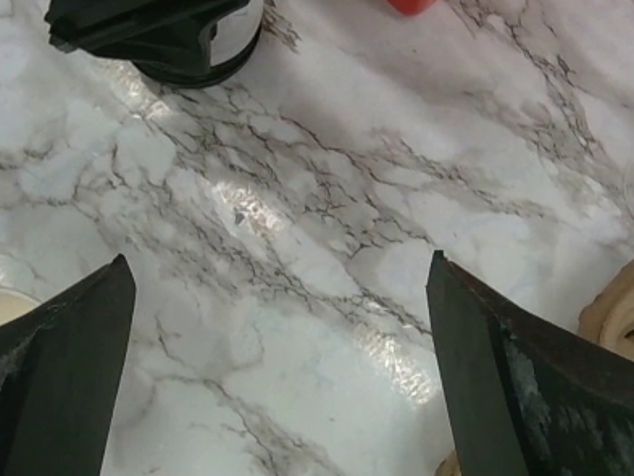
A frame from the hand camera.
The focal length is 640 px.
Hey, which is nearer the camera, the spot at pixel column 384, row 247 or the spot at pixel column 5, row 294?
The spot at pixel column 5, row 294.

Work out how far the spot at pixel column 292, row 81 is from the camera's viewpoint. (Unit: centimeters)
41.3cm.

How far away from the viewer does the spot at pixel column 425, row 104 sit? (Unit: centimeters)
41.3cm.

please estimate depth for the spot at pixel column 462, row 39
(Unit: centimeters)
42.0cm.

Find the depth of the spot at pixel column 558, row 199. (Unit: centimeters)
40.8cm.

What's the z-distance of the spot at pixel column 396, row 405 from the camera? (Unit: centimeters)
38.7cm.

